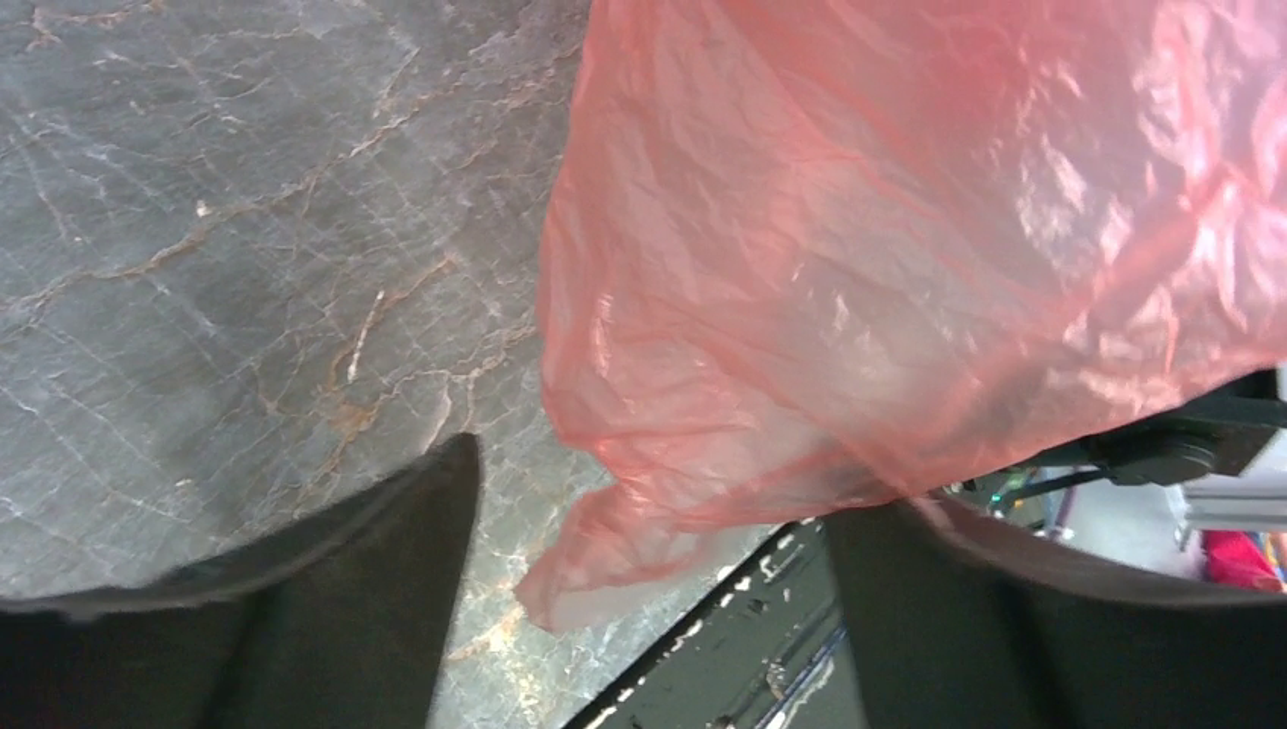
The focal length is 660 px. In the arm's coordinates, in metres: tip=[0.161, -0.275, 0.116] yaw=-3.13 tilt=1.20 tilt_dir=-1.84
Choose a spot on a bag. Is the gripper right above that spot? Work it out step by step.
Bag: pixel (850, 274)
Going straight down, the gripper lands at: (645, 448)
Gap right in the image ≈ -0.003 m
Gap up in the image ≈ 0.022 m
Image right, in the arm's axes = (cos(yaw), sin(yaw)) = (cos(-3.13), sin(-3.13)) = (-1.000, -0.012)
Image up, in the arm's axes = (-sin(yaw), cos(yaw)) = (0.012, -1.000)
Move = gap right × image right + gap up × image up = -0.003 × (-1.000, -0.012) + 0.022 × (0.012, -1.000) = (0.003, -0.022) m
Target = tip + move = (0.161, -0.275) + (0.003, -0.022) = (0.164, -0.297) m
Length of the move = √(0.003² + (-0.022)²) = 0.022 m
Lined up (within 0.02 m)? 0.022 ≥ 0.02, so no
